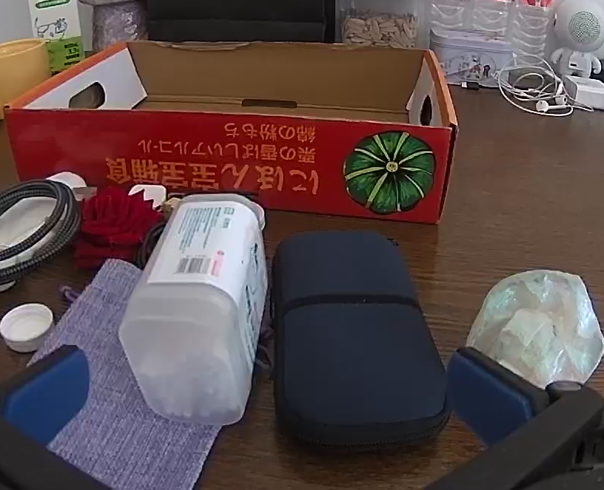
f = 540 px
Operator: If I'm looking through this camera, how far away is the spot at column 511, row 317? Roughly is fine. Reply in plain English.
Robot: The depth of the spot at column 511, row 317 is 8 in.
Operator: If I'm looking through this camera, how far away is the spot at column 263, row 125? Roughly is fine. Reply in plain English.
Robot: The depth of the spot at column 263, row 125 is 14 in.
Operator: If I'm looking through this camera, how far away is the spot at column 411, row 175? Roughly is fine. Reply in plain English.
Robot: The depth of the spot at column 411, row 175 is 14 in.
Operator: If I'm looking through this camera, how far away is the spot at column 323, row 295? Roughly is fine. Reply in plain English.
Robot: The depth of the spot at column 323, row 295 is 10 in.
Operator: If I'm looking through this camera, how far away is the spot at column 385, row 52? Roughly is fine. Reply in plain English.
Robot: The depth of the spot at column 385, row 52 is 21 in.
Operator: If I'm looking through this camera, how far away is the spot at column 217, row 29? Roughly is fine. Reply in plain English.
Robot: The depth of the spot at column 217, row 29 is 28 in.
